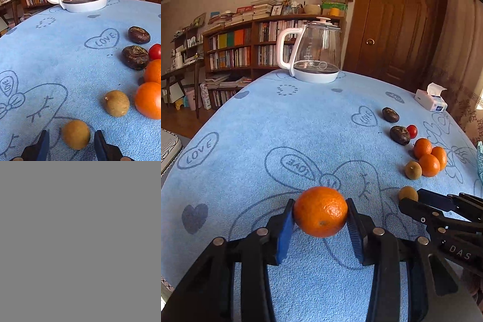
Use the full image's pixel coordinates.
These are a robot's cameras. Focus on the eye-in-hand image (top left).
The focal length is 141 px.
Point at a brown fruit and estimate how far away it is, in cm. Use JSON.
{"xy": [76, 134], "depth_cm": 12.2}
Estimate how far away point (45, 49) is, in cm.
25.3
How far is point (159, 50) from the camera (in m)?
0.162
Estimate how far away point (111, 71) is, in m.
0.186
